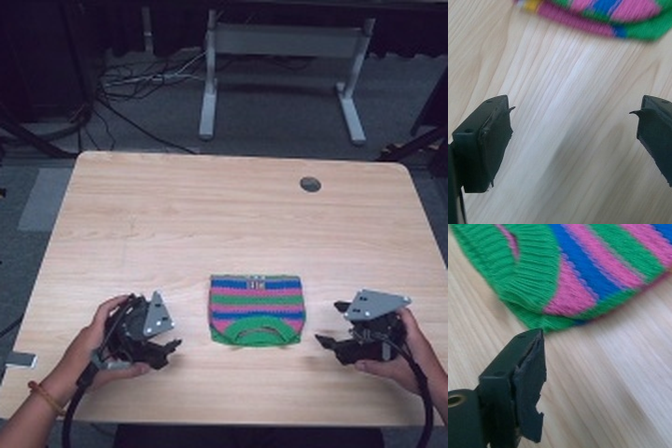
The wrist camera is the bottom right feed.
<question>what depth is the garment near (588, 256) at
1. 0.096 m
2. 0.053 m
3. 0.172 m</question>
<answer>3</answer>
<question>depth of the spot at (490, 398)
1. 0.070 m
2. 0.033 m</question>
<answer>1</answer>
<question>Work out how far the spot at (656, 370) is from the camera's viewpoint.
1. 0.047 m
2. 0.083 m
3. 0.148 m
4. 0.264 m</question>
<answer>3</answer>
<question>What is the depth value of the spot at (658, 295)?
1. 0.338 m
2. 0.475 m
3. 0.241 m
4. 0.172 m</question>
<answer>4</answer>
